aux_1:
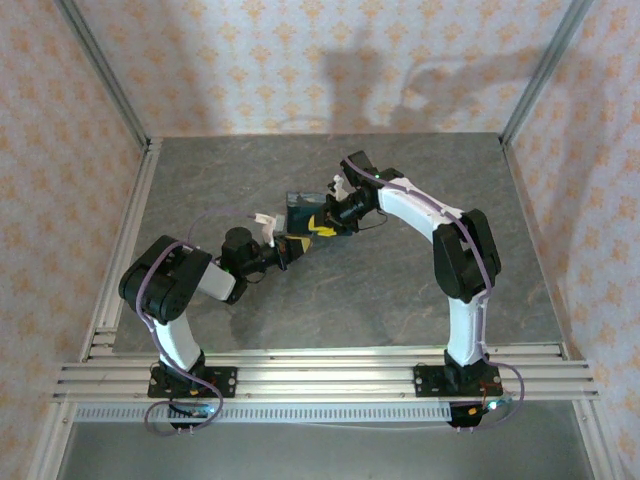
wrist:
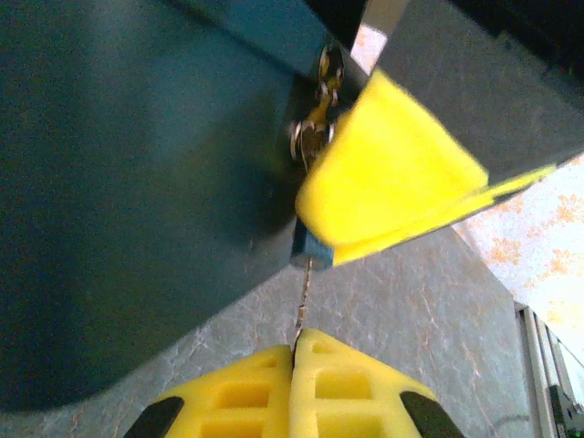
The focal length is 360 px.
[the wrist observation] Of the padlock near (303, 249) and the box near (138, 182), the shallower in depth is the box.
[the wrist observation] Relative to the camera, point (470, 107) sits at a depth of 3.2 inches.
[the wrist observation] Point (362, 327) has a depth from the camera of 11.0 inches.
